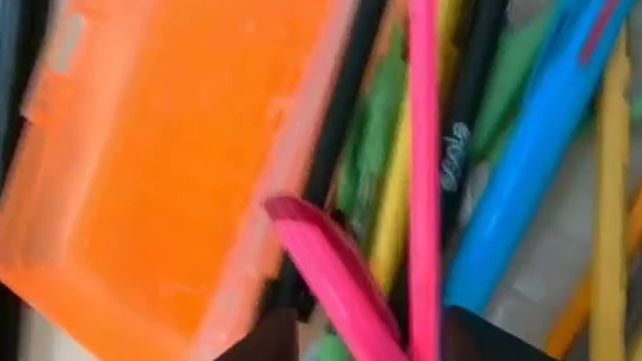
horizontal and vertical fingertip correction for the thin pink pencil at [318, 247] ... 0.013 m left, then 0.008 m up
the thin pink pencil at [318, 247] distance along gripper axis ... 0.034 m
